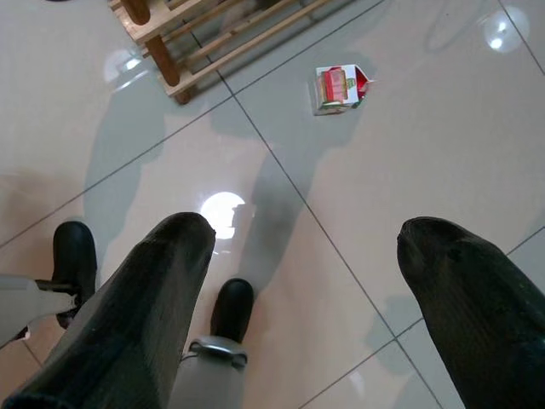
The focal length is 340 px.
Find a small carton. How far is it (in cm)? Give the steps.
Pixel: (341, 85)
Opposite edges: (315, 89), (367, 89)
Apparent size = 367 - 315 = 52 px
True size ~ 10.0 cm
Depth = focal length * true size / apparent size = 340 * 10.0 / 52 = 65.4 cm
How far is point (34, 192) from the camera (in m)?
0.630
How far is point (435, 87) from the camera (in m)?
0.707
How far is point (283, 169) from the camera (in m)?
0.675
